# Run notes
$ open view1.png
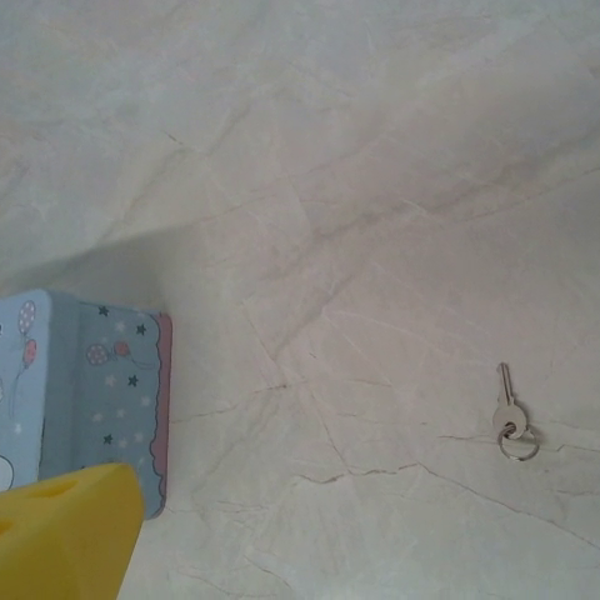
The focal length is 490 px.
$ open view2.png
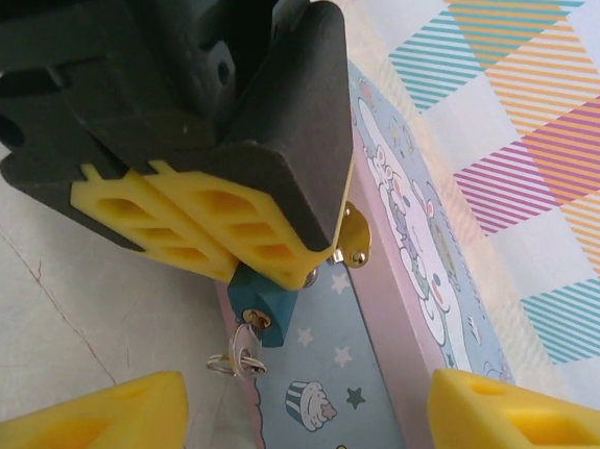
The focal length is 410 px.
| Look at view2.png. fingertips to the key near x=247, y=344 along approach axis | 0.6 inches. |
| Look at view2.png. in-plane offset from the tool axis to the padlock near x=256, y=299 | Left by 0.5 inches; up by 0.5 inches. |
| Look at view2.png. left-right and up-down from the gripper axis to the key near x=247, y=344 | Left by 0.6 inches; up by 0.0 inches. |
